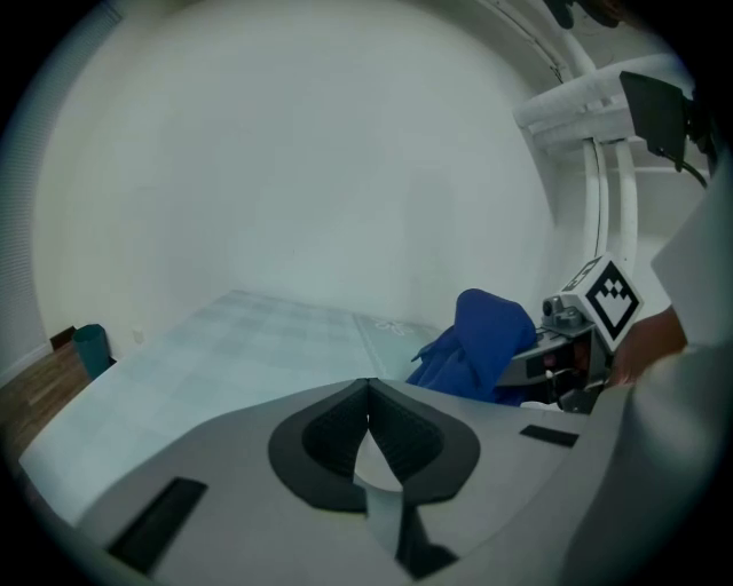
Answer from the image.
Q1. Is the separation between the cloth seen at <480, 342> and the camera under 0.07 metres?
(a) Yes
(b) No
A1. (b)

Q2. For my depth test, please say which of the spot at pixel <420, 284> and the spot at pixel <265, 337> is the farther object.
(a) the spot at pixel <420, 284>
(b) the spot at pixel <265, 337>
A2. (a)

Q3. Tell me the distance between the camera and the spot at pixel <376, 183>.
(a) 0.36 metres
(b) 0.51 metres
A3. (b)

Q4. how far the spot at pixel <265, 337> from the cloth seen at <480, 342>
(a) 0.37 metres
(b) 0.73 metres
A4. (a)

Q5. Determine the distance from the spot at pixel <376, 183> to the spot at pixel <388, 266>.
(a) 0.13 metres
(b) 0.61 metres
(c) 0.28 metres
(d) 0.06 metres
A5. (c)

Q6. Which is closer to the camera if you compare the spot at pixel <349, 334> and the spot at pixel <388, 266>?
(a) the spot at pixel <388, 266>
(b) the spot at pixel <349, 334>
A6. (b)

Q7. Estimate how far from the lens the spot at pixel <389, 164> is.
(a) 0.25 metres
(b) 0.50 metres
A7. (b)

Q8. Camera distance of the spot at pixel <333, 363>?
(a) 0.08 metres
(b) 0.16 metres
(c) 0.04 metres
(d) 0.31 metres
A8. (d)

